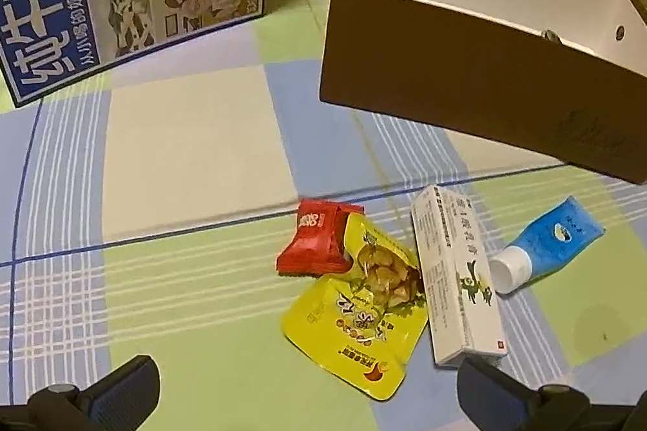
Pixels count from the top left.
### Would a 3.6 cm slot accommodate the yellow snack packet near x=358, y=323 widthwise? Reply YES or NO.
NO

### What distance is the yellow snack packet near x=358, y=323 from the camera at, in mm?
296 mm

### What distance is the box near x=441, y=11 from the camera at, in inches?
12.4 in

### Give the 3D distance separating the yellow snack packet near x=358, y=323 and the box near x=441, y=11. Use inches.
9.1 in

